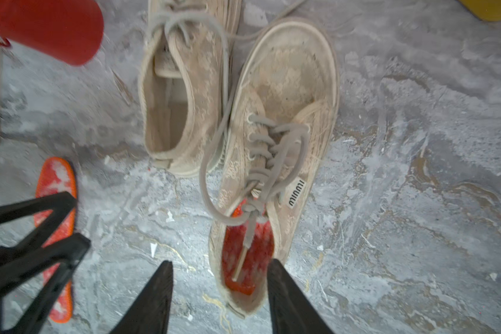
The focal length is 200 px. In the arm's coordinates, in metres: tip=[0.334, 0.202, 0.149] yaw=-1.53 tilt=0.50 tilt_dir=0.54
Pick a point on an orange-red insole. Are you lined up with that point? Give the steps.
Orange-red insole: at (253, 250)
Where the gripper would land: (243, 225)
Error right in the image ≈ 0.007 m
Error up in the image ≈ -0.023 m
Image right, in the arm's axes = (cos(yaw), sin(yaw)) = (cos(-1.53), sin(-1.53)) = (0.041, -0.999)
Image up, in the arm's axes = (-sin(yaw), cos(yaw)) = (0.999, 0.041)
Move = error right * image right + error up * image up = 0.007 * (0.041, -0.999) + (-0.023) * (0.999, 0.041) = (-0.023, -0.008) m
New position = tip + move = (0.334, 0.202) + (-0.023, -0.008) = (0.311, 0.194) m
Length of the move = sqrt((-0.023)^2 + (-0.008)^2) = 0.024 m
Lined up (within 0.02 m)? 0.024 >= 0.02, so no
